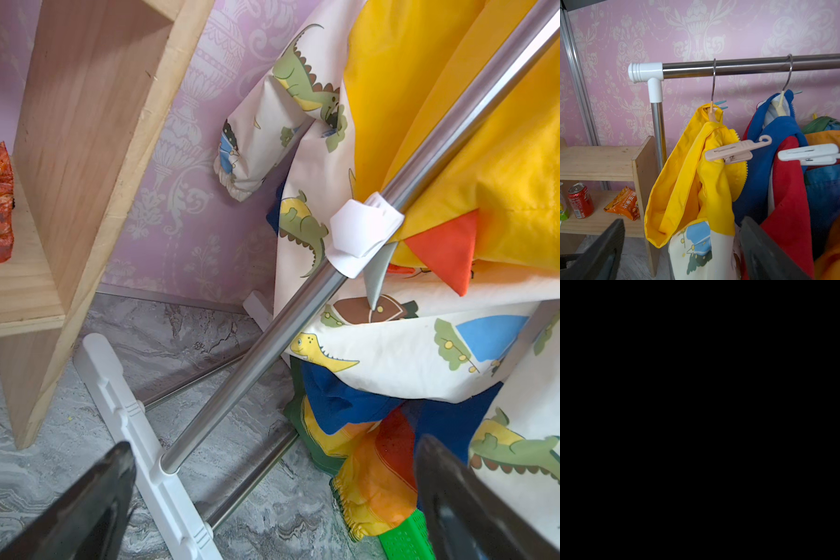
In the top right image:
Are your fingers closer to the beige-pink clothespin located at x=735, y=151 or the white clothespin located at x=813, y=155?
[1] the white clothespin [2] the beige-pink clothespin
2
